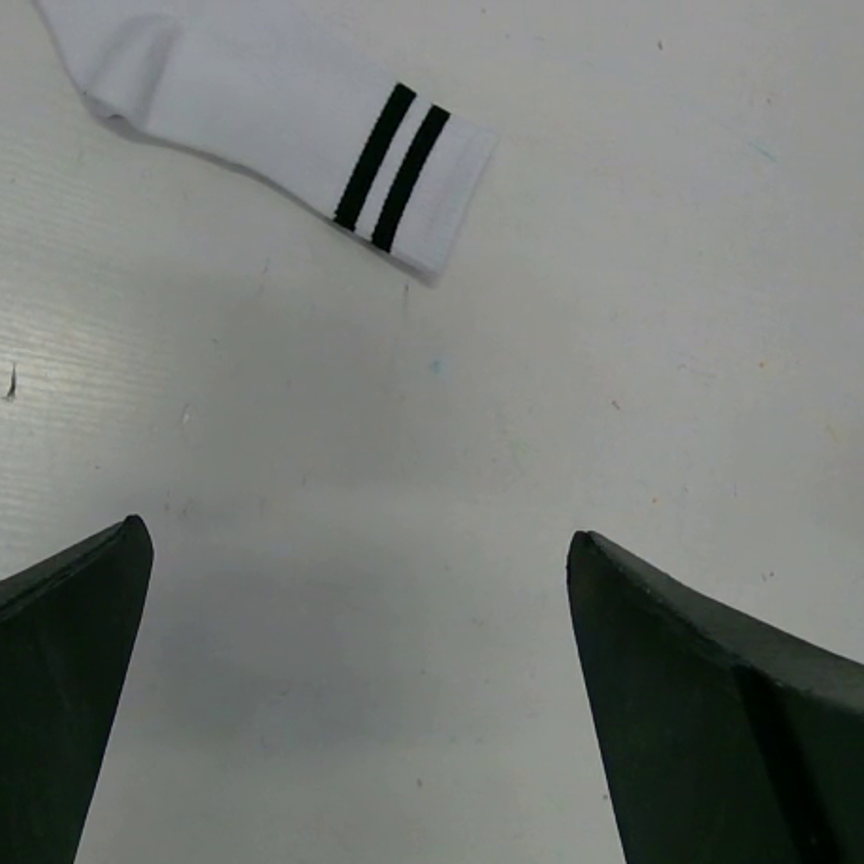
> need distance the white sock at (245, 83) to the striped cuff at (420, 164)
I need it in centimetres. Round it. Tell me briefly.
approx 8 cm
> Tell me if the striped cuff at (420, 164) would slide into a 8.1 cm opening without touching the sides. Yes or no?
Yes.
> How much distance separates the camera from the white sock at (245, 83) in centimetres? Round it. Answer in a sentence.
It's about 30 cm away.
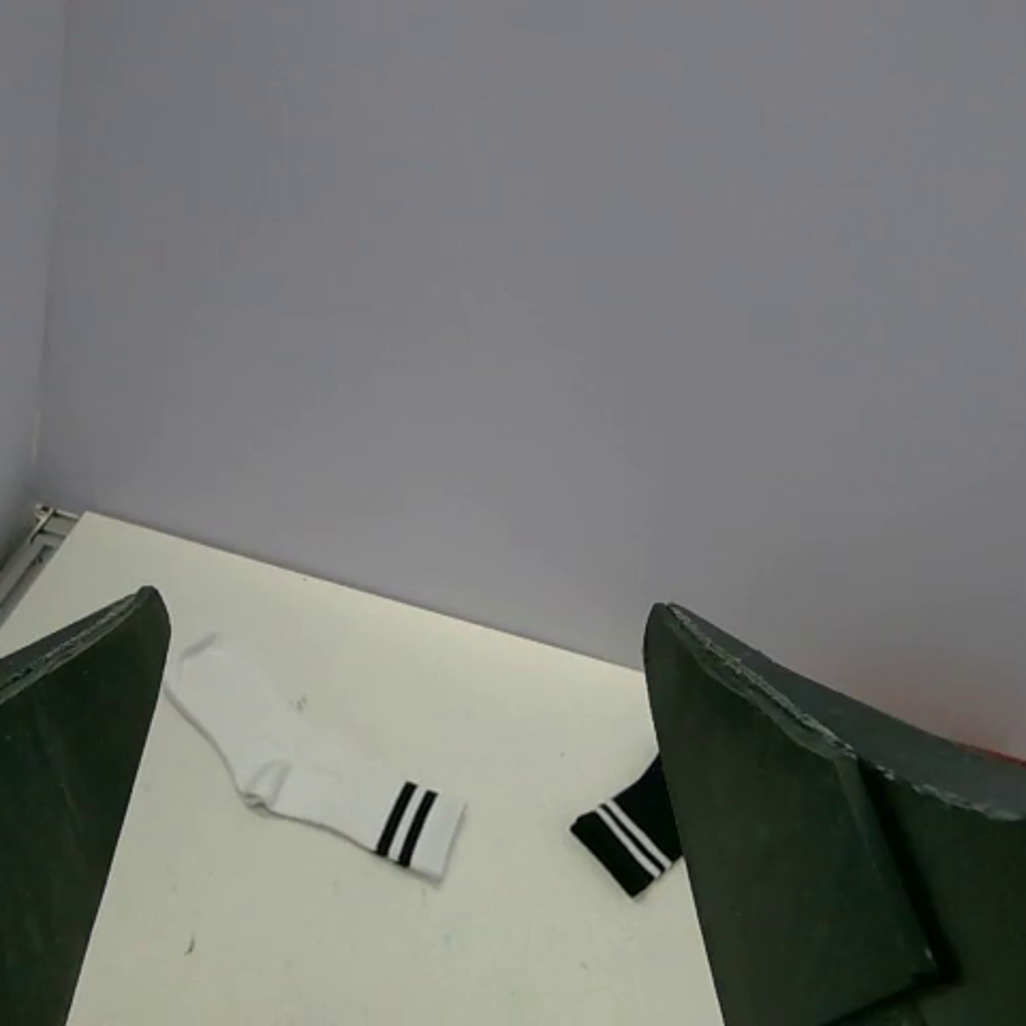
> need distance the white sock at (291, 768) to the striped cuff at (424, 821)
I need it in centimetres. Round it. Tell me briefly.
approx 11 cm
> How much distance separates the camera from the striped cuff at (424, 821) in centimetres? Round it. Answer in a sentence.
It's about 64 cm away.
